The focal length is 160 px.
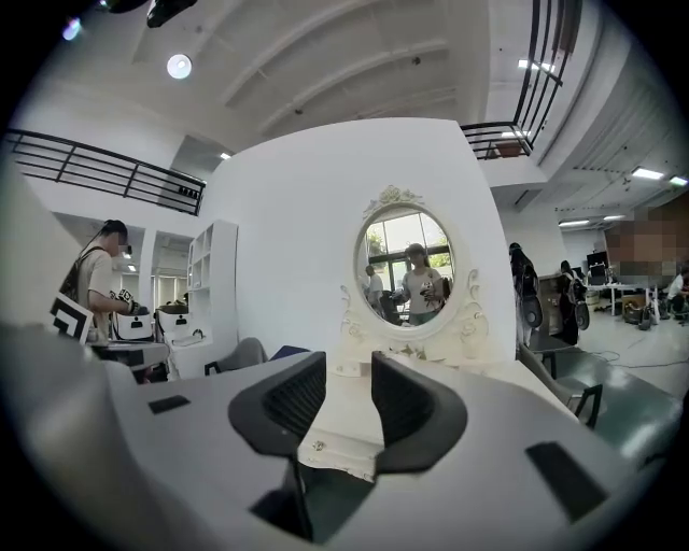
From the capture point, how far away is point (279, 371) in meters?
0.073

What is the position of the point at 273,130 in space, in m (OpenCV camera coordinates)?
(-2.086, -4.014, 3.452)

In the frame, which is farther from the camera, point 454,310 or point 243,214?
point 243,214

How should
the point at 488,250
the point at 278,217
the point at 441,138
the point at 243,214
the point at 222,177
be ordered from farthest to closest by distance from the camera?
the point at 222,177
the point at 243,214
the point at 278,217
the point at 441,138
the point at 488,250

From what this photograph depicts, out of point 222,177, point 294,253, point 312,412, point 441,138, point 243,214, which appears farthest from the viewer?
point 222,177

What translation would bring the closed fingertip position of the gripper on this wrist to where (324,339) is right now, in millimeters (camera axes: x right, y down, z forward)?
(-132, 326, 792)

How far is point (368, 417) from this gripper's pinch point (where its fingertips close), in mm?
615

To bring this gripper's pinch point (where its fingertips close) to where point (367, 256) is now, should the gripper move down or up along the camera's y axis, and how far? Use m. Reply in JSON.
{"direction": "up", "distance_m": 0.140}

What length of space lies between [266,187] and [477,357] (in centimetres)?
183.3

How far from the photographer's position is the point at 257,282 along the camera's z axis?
122.9 centimetres

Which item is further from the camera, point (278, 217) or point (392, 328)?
point (278, 217)

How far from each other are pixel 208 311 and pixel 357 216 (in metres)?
1.822

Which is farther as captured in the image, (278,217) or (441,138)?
(278,217)

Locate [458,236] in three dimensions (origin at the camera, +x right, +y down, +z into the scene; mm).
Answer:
(462, -160, 605)

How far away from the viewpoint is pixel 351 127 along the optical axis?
36.34 inches

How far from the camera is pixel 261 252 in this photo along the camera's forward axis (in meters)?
1.232

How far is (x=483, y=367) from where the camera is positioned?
41.6cm

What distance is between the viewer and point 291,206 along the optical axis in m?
1.100

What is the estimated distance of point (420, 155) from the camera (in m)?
0.704

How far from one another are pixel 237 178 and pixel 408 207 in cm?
213.2

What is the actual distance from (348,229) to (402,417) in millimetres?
865

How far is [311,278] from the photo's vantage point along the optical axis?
38.19 inches

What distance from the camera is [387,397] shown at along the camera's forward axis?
81 millimetres

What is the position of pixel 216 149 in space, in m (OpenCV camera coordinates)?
(-3.543, -3.370, 3.017)

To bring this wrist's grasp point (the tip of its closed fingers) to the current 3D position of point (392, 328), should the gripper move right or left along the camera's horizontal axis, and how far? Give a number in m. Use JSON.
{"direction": "right", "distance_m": 0.201}

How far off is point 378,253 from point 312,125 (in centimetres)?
506.0

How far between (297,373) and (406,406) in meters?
0.057
